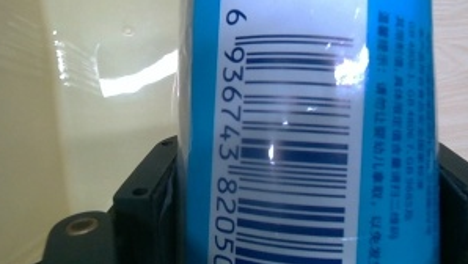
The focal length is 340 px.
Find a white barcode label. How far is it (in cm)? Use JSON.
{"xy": [292, 52], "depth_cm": 5.9}
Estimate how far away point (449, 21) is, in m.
0.394
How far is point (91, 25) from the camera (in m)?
0.312
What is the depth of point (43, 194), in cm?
27.8
